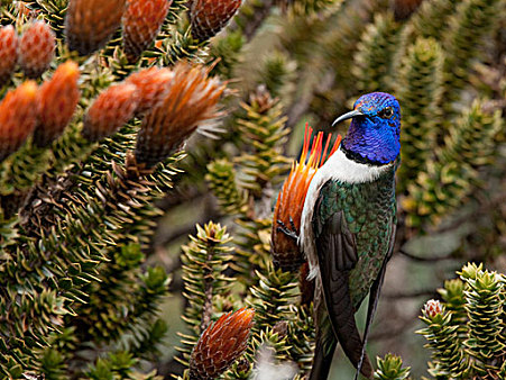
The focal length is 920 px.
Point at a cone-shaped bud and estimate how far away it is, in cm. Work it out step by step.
Location: (296, 199)
Endpoints: (276, 265), (319, 133)
Size in the image = sqrt((319 - 276)^2 + (265 - 133)^2) = 139 px
Real size: about 5.1 cm
Depth = focal length * real size / size in the image = 920 * 5.1 / 139 = 33.8 cm
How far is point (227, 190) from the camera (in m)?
0.372
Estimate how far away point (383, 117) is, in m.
0.360
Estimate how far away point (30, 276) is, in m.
0.277
